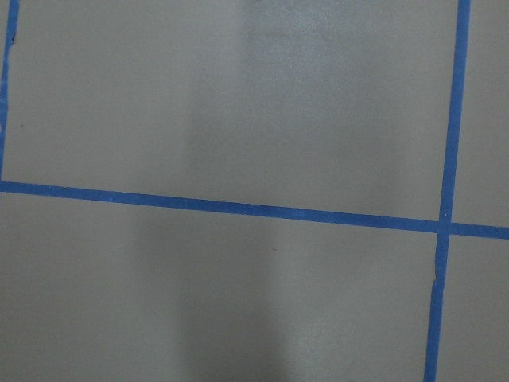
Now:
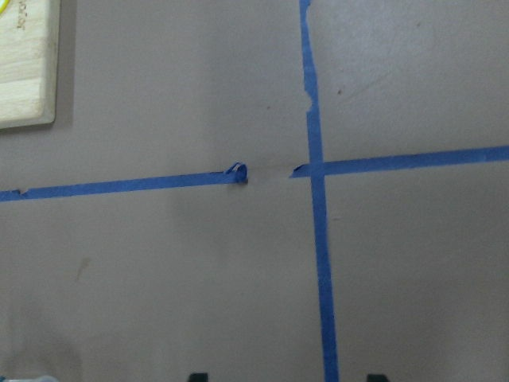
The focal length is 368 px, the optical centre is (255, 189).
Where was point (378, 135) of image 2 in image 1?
[44, 167]
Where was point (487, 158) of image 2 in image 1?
[113, 200]
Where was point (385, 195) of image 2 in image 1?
[40, 214]
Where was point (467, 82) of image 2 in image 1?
[112, 138]
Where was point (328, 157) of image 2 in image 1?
[5, 177]
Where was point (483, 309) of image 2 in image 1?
[89, 307]
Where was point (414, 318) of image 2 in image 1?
[43, 308]
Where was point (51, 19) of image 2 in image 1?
out of view
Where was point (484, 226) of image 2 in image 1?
[101, 249]
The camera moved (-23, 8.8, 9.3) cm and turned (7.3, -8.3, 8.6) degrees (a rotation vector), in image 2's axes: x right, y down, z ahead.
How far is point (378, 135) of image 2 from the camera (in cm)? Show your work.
In image 1: (44, 167)
Lens distortion: small
Without the rotation = (44, 167) rotated by (-7.3, 8.3, -8.6) degrees = (111, 240)
Parallax in x = 111 − 378 = -267 px
Pixels from centre = 111 − 255 = -144 px
Depth = (focal length × move right − pixels from centre × move ahead) ÷ parallax = (368 × (-23) − (-144) × 9.3) ÷ (-267) = (-8464 − (-1339.2)) ÷ (-267) = -7124.8 ÷ (-267) = 26.7 cm
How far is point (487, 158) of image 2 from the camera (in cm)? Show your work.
In image 1: (113, 200)
Lens distortion: small
Without the rotation = (113, 200) rotated by (-7.3, 8.3, -8.6) degrees = (176, 262)
Parallax in x = 176 − 487 = -311 px
Pixels from centre = 176 − 255 = -79 px
Depth = (focal length × move right − pixels from centre × move ahead) ÷ parallax = (368 × (-23) − (-79) × 9.3) ÷ (-311) = (-8464 − (-734.7)) ÷ (-311) = -7729.3 ÷ (-311) = 24.9 cm
